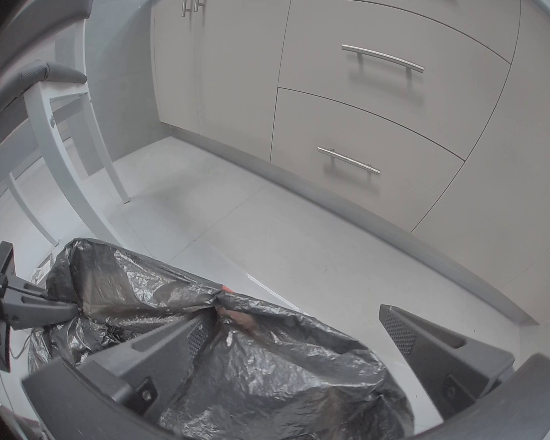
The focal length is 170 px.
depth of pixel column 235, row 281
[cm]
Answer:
38.1 cm.
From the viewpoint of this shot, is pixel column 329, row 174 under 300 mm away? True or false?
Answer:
False.
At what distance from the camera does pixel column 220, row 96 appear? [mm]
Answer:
484 mm.
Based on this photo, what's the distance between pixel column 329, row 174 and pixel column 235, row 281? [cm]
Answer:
35.1 cm.
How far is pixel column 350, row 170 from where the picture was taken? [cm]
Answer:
38.5 cm.
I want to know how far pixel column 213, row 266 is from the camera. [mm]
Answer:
401 mm.
